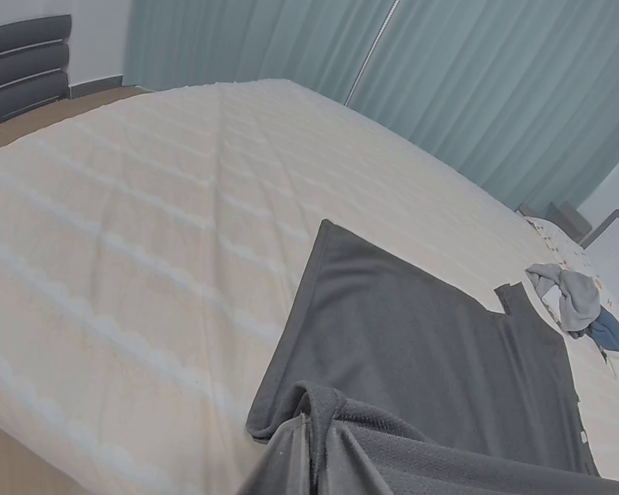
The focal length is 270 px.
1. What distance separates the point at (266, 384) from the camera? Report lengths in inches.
7.6in.
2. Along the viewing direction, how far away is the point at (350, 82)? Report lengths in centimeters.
144.9cm.
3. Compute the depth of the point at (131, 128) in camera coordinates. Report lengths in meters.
0.401m.
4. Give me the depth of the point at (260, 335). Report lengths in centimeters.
22.8cm.
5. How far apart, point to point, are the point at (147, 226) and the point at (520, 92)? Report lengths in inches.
73.7in.
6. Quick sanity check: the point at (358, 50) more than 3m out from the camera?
No.
